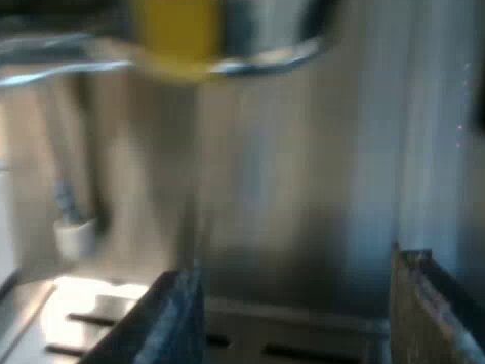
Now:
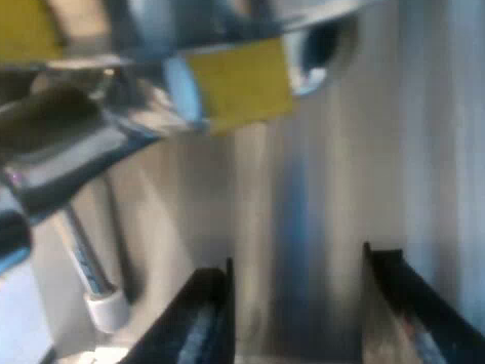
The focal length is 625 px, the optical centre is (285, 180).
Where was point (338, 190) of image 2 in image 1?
[297, 154]
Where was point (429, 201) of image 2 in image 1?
[374, 172]
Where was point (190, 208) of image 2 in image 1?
[161, 155]
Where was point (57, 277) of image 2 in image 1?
[29, 205]
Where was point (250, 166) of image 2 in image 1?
[221, 124]
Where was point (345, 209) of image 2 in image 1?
[300, 172]
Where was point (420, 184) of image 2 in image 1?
[369, 156]
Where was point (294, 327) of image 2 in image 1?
[244, 272]
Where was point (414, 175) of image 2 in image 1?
[364, 149]
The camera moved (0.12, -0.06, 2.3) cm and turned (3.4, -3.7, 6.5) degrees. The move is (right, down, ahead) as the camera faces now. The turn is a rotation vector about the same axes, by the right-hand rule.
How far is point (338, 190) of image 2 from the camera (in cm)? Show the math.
Match in image 1: (297, 154)
Lens distortion: small
Corrected for the turn = (297, 154) rotated by (-3.4, 3.7, -6.5) degrees = (336, 188)
Parallax in x = 336 - 338 = -2 px, too small to triangulate
Estimated depth ≈ 18.9 cm
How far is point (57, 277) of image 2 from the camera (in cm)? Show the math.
Match in image 1: (29, 205)
Lens distortion: small
Corrected for the turn = (29, 205) rotated by (-3.4, 3.7, -6.5) degrees = (80, 267)
Parallax in x = 80 - 57 = 23 px
Pixels from centre = 80 - 285 = -205 px
Depth = (focal length × move right - pixels from centre × move ahead) / parallax = (625 × 0.12 - (-205) × 2.3) / 23 = (75 - (-471.5)) / 23 = 546.5 / 23 = 23.8 cm
